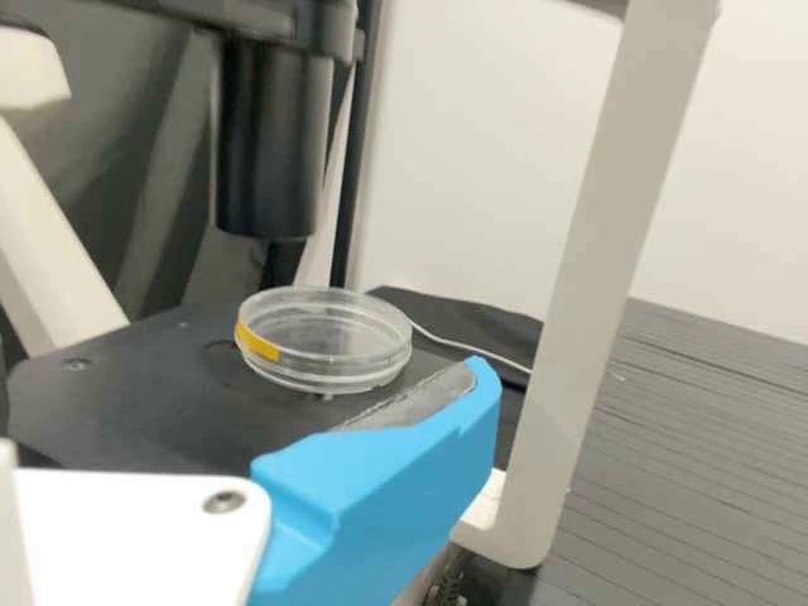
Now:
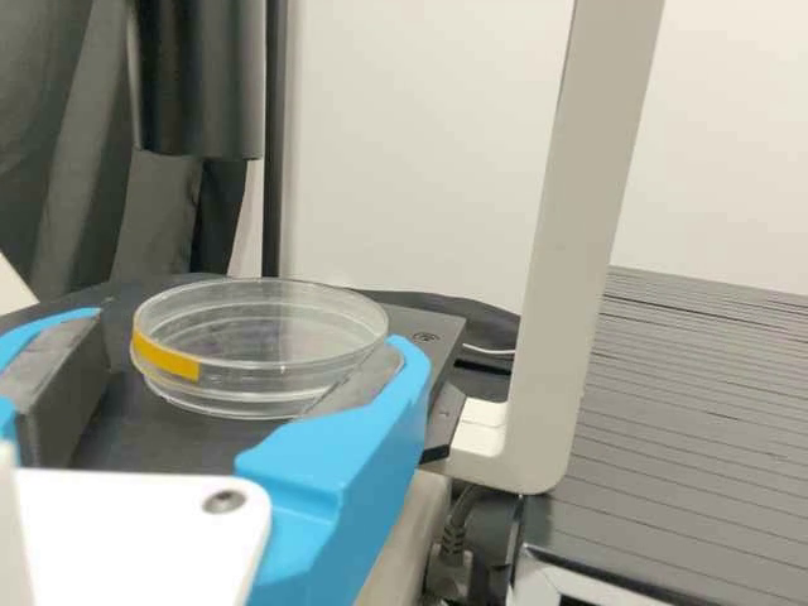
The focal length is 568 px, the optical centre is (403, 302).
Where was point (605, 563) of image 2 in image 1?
out of view
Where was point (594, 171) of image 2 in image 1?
[559, 389]
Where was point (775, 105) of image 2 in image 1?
out of view
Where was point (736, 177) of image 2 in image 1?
[792, 340]
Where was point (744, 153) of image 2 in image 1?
[799, 317]
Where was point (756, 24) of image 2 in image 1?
out of view
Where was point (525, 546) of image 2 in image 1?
out of view
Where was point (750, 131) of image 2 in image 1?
[805, 297]
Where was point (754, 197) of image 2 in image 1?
out of view
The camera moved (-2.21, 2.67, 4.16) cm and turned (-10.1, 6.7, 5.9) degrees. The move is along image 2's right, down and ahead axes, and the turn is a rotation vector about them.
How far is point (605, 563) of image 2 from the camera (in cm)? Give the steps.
Same point in image 1: out of view, so can't triangulate
Depth by eye ≈ 16.1 cm
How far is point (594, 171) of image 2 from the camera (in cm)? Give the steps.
Same point in image 1: (559, 389)
Lens distortion: small
Without the rotation = (559, 389) rotated by (10.1, -6.7, -5.9) degrees = (491, 275)
Disparity in y = 275 - 171 = 104 px
Pixels from centre = 275 - 302 = -27 px
Depth = (focal length × move down - pixels from centre × move ahead) / disparity = (568 × 2.67 - (-27) × 4.16) / 104 = (1516.56 - (-112.32)) / 104 = 1628.88 / 104 = 15.7 cm
